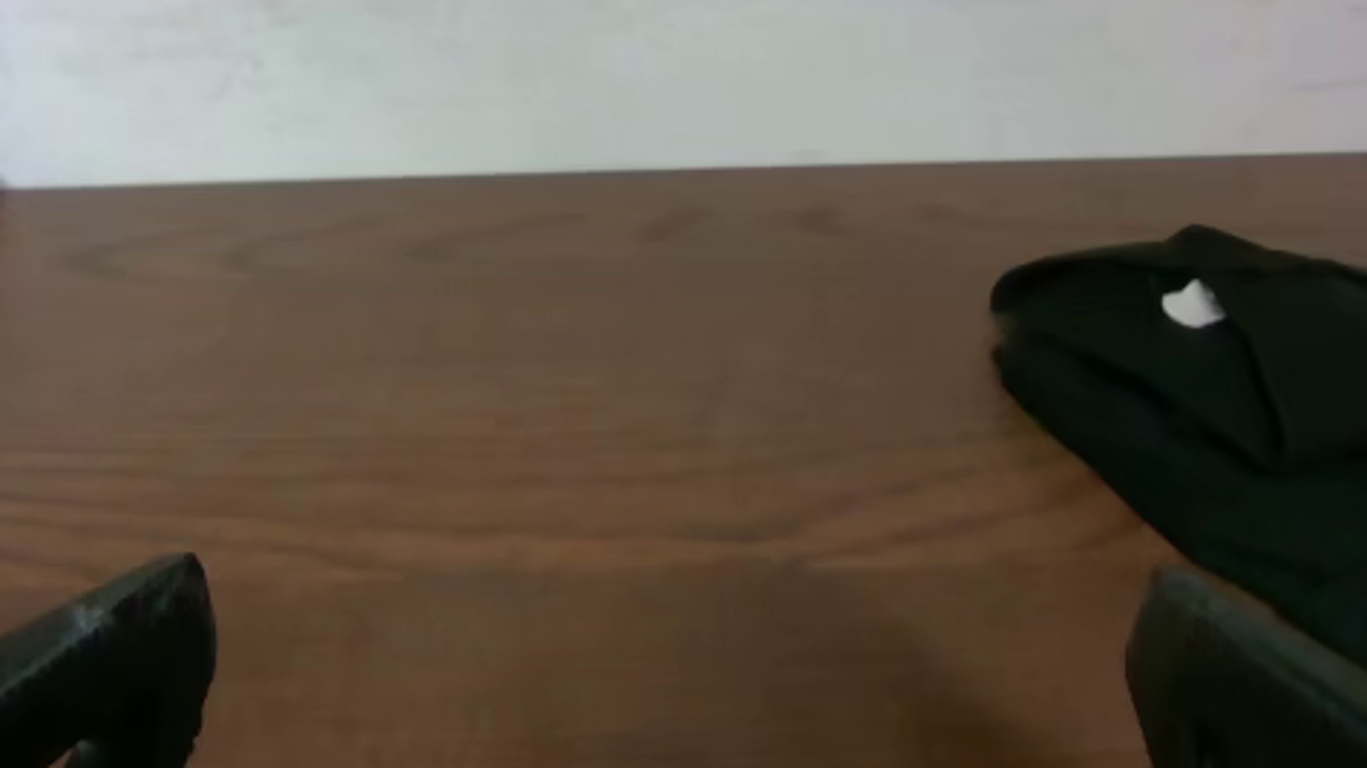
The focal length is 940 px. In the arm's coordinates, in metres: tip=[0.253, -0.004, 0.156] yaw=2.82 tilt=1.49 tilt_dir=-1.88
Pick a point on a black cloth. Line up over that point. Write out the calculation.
Black cloth: pixel (1354, 453)
Where the gripper would land: below the image
Gap right in the image ≈ 0.204 m
Gap up in the image ≈ 0.166 m
Image right, in the arm's axes = (cos(yaw), sin(yaw)) = (cos(2.82), sin(2.82)) = (-0.949, 0.316)
Image up, in the arm's axes = (-sin(yaw), cos(yaw)) = (-0.316, -0.949)
Move = gap right × image right + gap up × image up = 0.204 × (-0.949, 0.316) + 0.166 × (-0.316, -0.949) = (-0.246, -0.093) m
New position = tip + move = (0.253, -0.004) + (-0.246, -0.093) = (0.007, -0.097) m
Distance to move = √((-0.246)² + (-0.093)²) = 0.263 m
Already lined up (within 0.02 m)? 0.263 ≥ 0.02, so no
